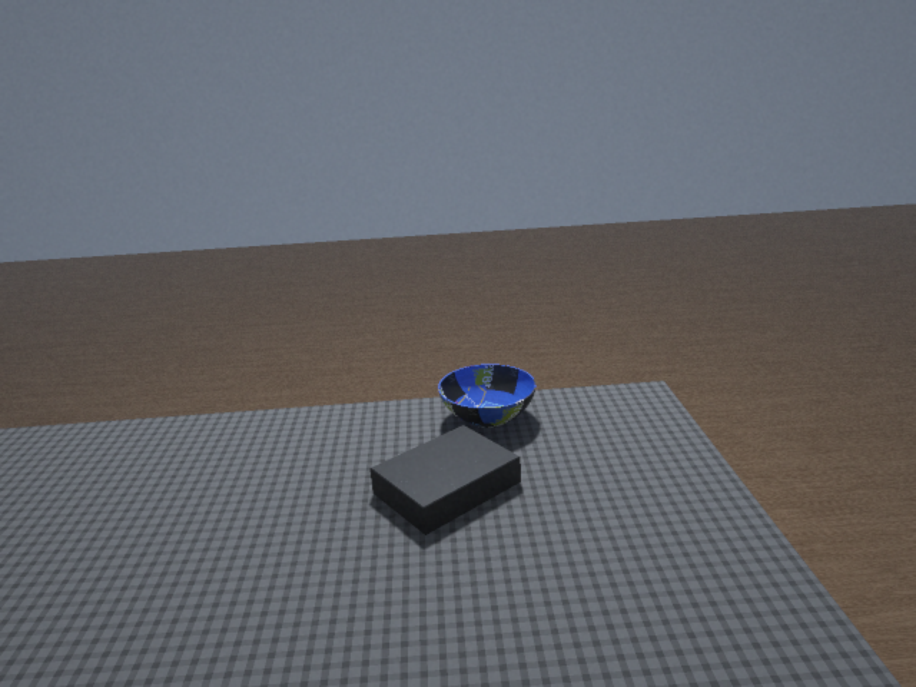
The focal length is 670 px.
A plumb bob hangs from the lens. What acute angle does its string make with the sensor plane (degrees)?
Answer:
23
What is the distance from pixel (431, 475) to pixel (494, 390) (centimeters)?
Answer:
17
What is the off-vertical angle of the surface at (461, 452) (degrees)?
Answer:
90
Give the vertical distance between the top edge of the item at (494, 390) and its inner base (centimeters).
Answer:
3
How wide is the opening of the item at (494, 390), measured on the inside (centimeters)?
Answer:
9
